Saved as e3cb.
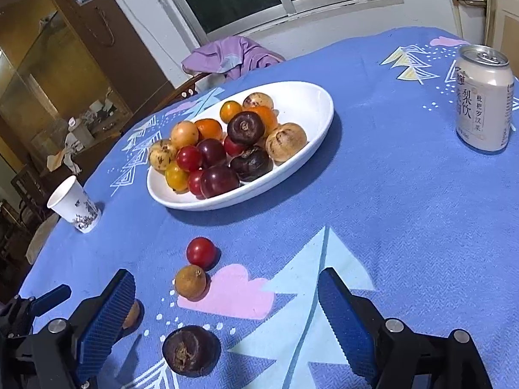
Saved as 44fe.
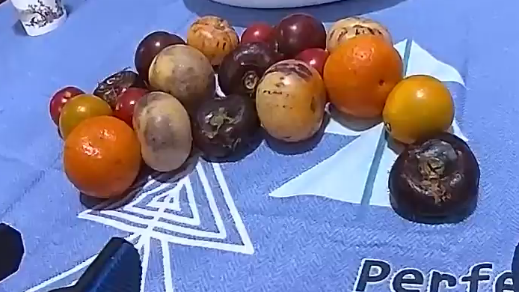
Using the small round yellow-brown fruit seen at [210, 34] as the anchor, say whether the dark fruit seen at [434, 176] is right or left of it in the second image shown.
right

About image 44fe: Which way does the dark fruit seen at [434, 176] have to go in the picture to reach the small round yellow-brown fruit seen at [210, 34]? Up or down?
up

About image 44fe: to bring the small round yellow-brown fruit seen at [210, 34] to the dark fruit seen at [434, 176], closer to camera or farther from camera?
closer

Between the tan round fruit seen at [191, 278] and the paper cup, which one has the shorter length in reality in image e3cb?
the tan round fruit

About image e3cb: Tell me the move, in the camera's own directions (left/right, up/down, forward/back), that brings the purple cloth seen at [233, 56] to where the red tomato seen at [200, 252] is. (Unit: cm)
left: 5.1cm / down: 64.9cm / back: 76.3cm

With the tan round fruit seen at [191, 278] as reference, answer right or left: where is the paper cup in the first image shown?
left

